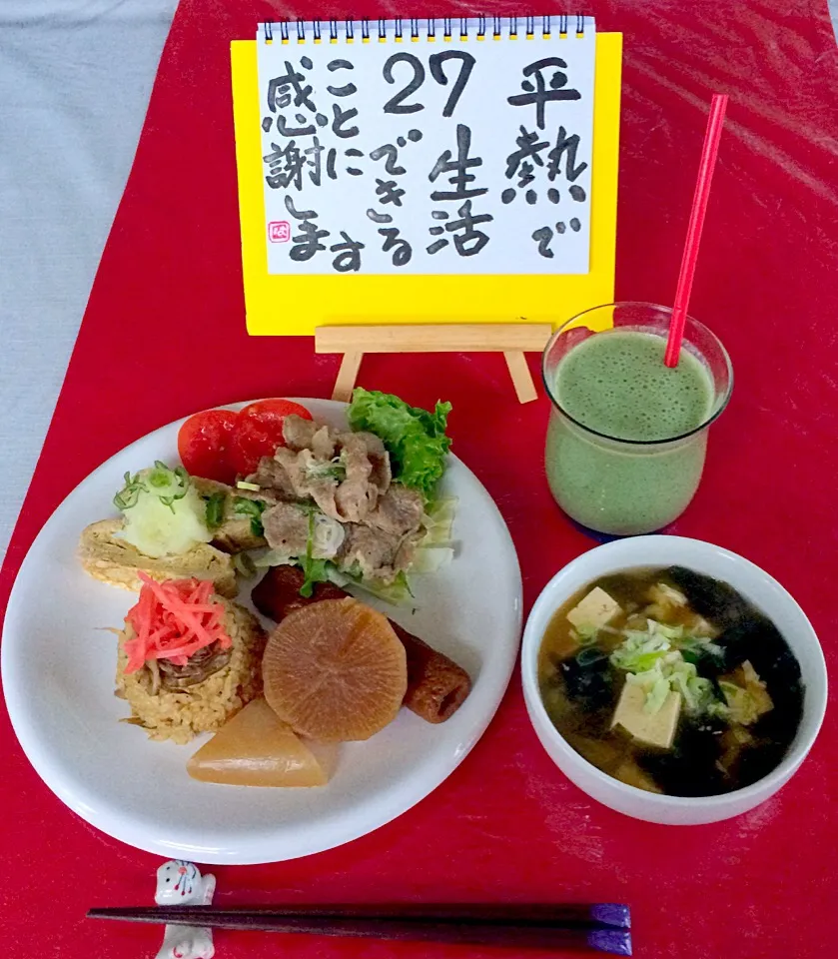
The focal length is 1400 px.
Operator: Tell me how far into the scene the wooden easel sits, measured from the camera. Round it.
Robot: 71 cm
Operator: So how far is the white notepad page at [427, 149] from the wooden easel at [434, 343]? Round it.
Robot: 10 cm
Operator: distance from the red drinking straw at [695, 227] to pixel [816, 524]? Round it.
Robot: 18 cm
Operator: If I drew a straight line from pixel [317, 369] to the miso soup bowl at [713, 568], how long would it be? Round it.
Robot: 26 cm
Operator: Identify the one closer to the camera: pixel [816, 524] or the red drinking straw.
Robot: The red drinking straw
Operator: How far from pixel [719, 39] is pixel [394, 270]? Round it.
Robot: 32 cm
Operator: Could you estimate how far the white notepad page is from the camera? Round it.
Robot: 67 cm
